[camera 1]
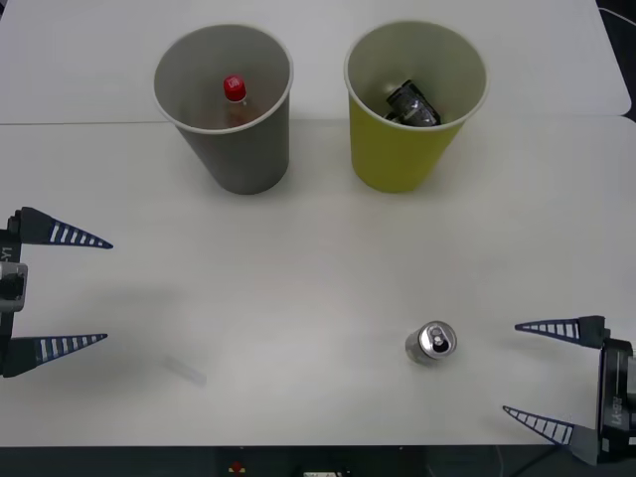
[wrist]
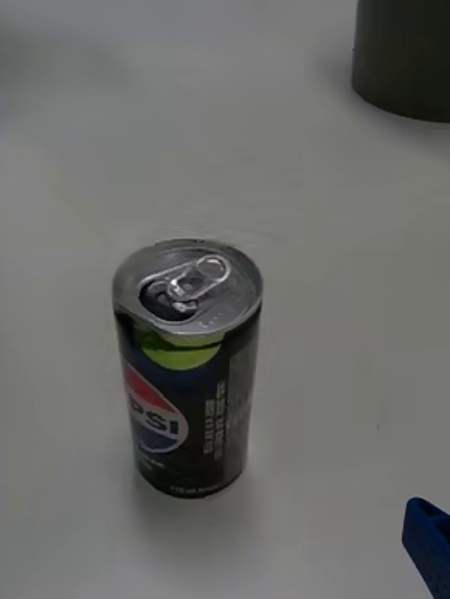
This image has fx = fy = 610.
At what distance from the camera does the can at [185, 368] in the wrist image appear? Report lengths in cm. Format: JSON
{"estimate_cm": 20.0}

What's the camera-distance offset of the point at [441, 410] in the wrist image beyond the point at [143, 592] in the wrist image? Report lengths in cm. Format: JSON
{"estimate_cm": 7.7}

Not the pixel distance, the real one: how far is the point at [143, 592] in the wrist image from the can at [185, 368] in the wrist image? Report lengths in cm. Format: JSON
{"estimate_cm": 9.4}

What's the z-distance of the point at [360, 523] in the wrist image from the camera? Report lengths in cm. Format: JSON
{"estimate_cm": 25.3}

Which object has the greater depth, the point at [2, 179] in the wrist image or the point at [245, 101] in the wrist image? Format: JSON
{"estimate": "point at [245, 101] in the wrist image"}

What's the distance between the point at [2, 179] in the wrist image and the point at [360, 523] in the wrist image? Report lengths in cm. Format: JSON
{"estimate_cm": 34.8}

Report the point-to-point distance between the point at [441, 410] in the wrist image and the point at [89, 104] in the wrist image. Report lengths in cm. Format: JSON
{"estimate_cm": 40.6}

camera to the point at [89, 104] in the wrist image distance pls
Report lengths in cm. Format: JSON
{"estimate_cm": 55.1}

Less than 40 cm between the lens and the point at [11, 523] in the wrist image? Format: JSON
{"estimate": true}

